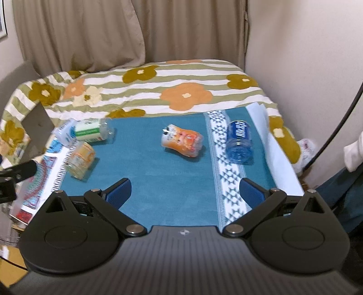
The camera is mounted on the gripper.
Tell me how wide the orange cup at (182,140) is. Round it. Use a full sentence.
Answer:
A gripper closing on the orange cup at (182,140) needs an opening of about 0.05m.
Guess the length of the orange cup at (182,140). Round it. Use a full sentence.
Answer:
The longest side of the orange cup at (182,140) is approximately 0.10m.
Camera-to-blue cup at (239,141) range? Round it. Use a full sentence.
Answer:
In camera coordinates, the blue cup at (239,141) has a depth of 0.35m.
Need to know how long the blue cup at (239,141) is before moving on. Round it. Use a full sentence.
Answer:
Taking its longest dimension, the blue cup at (239,141) measures about 0.11m.
